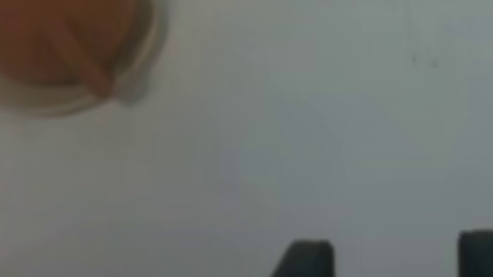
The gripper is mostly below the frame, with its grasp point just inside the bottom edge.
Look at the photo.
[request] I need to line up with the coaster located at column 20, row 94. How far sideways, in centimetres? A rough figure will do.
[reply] Maybe 19 centimetres to the left.
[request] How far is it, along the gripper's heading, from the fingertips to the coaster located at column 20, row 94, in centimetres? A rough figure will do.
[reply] Still 32 centimetres.
